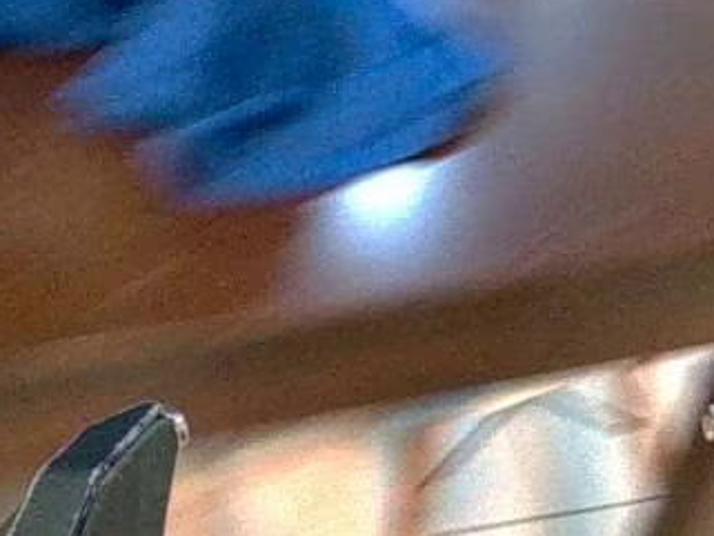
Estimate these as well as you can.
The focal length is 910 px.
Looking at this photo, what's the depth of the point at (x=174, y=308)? 27.1 cm
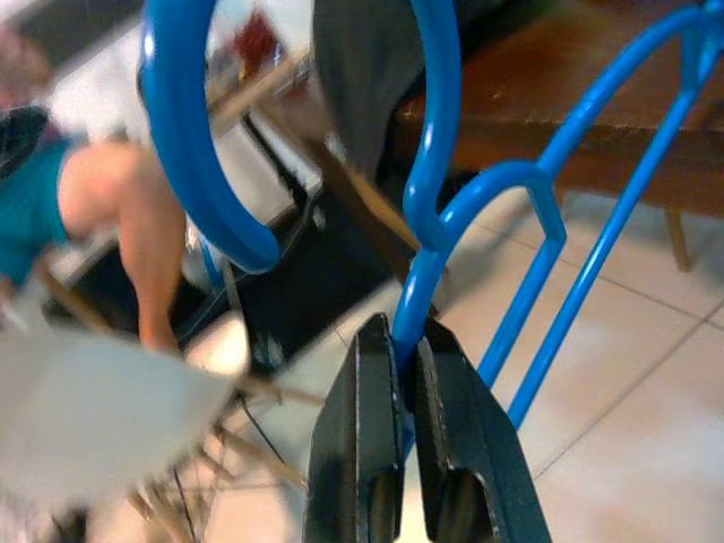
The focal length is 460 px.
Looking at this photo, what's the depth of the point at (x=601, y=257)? 16.8 cm
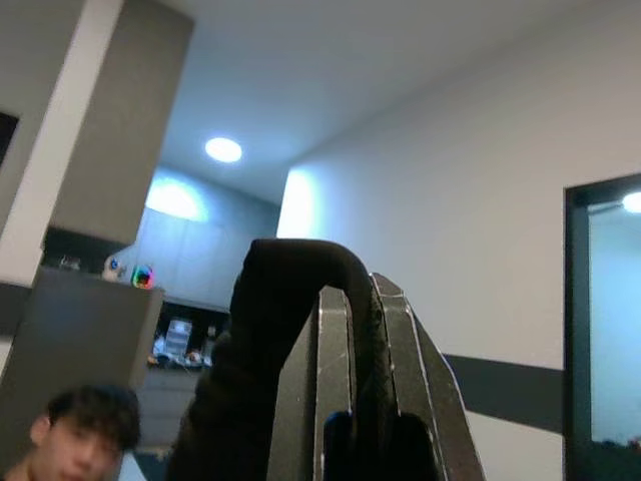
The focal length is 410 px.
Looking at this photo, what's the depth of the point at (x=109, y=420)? 80.3 cm
